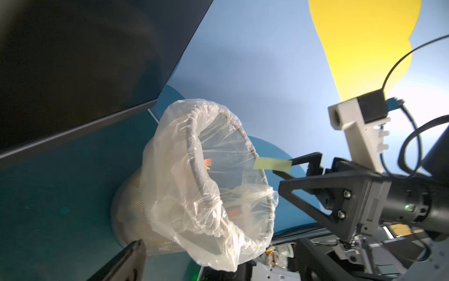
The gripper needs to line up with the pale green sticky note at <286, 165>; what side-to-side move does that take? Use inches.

4.2 to the right

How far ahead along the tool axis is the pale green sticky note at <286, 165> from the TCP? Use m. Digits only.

0.157

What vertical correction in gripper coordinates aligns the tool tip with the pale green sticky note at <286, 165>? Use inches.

2.1 down

